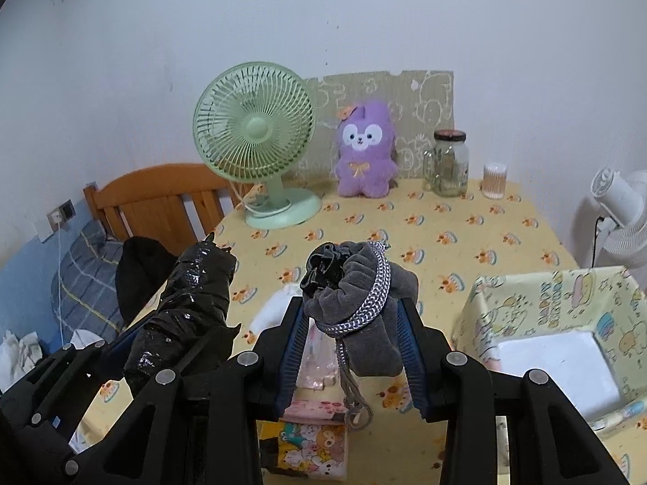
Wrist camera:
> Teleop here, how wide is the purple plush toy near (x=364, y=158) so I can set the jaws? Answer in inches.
About 4.9 inches.
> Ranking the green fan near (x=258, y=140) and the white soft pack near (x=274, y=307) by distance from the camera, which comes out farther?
The green fan.
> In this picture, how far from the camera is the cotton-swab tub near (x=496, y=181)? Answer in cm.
About 54.9 centimeters.
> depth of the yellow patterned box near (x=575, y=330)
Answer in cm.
About 23.0 centimeters.
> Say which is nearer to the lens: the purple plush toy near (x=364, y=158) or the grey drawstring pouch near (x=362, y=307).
The grey drawstring pouch.
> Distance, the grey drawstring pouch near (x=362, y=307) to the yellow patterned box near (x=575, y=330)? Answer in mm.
About 297 millimeters.
